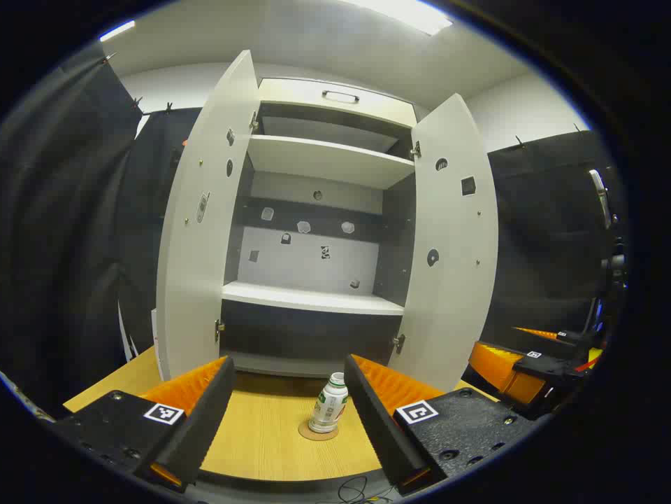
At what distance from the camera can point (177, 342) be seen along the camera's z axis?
0.720ft

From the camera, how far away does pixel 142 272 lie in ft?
2.457

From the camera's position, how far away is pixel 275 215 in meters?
0.747

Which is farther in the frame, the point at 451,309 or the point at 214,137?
the point at 451,309

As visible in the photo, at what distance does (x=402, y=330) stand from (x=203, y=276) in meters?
0.481

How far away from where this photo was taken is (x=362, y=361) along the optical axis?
0.433ft

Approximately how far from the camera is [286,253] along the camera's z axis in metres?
0.753

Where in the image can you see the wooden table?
(265, 448)

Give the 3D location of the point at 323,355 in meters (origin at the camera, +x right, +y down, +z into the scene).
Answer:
(-0.024, 0.356, 0.612)

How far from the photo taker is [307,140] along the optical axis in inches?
20.47

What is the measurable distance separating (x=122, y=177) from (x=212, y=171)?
2.865 ft

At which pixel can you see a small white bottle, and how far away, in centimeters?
[329,404], 32.5 centimeters

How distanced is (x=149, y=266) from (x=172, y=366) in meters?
0.873

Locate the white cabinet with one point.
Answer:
(307, 297)

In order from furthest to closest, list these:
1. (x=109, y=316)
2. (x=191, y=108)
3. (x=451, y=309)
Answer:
1. (x=191, y=108)
2. (x=109, y=316)
3. (x=451, y=309)

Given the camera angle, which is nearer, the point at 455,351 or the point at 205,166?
the point at 205,166

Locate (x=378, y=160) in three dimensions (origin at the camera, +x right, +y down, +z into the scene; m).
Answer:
(0.132, -0.290, 0.581)

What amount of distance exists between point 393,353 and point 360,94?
2.854 feet

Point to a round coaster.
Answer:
(318, 432)

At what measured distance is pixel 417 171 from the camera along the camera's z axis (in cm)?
55.8

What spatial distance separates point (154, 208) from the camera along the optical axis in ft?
2.528
